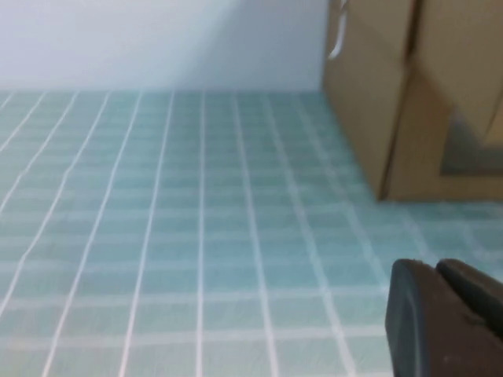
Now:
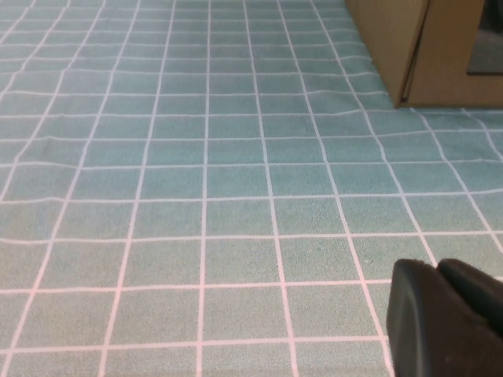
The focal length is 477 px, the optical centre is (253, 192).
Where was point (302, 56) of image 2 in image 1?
[290, 152]
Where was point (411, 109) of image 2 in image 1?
[393, 203]
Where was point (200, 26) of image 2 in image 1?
[195, 124]
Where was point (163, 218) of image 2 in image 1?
[161, 319]
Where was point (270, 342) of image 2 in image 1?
out of view
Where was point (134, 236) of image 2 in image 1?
[132, 339]
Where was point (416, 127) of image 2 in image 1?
[397, 220]
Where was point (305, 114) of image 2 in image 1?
[293, 207]
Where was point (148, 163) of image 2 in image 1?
[146, 261]
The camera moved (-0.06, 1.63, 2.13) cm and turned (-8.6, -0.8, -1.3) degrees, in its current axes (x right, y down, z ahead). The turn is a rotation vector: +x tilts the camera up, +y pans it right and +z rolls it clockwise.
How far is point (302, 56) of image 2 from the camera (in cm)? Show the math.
Match in image 1: (290, 152)
Lens distortion: small
Without the rotation = (290, 152) rotated by (8.6, 0.8, 1.3) degrees = (299, 79)
Parallax in y = 79 - 56 = 23 px
Pixels from centre = 79 - 192 = -113 px
Depth = (focal length * move down - pixels from centre * move ahead) / parallax = (477 * 1.63 - (-113) * 2.13) / 23 = (777.51 - (-240.69)) / 23 = 1018.2 / 23 = 44.3 cm
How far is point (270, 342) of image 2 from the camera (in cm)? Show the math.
Match in image 1: out of view, so can't triangulate
Estimated depth ~ 21.6 cm
